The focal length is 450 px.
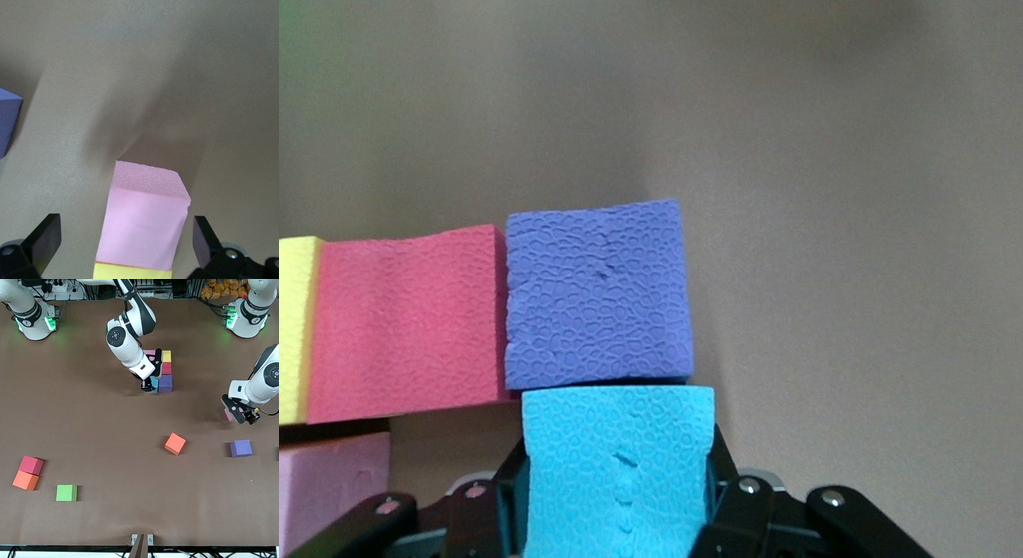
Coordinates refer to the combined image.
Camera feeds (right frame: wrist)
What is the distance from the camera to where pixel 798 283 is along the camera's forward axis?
200mm

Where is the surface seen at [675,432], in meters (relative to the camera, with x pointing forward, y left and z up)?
(0.131, -0.006, -0.044)

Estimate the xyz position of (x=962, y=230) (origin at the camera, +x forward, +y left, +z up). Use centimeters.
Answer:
(20.3, -14.1, 2.3)

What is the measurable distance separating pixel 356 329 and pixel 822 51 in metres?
0.241

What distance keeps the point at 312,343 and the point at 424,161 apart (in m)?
0.116

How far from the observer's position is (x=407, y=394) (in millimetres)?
135

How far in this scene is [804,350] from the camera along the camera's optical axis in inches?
7.60

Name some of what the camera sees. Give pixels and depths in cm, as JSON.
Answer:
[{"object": "light blue foam cube", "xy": [618, 467], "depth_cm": 12.9}]

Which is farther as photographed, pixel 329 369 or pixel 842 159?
pixel 842 159

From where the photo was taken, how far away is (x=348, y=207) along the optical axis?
0.721 ft

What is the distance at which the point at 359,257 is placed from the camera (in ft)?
0.475

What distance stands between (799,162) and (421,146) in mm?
188

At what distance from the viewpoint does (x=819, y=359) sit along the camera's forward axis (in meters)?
0.192

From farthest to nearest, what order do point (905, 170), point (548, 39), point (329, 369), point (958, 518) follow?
point (548, 39), point (905, 170), point (958, 518), point (329, 369)

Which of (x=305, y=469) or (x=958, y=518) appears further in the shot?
(x=958, y=518)

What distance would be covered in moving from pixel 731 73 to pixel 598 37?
2.89 inches

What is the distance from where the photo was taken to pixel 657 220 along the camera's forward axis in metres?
0.147

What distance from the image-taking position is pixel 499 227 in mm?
213
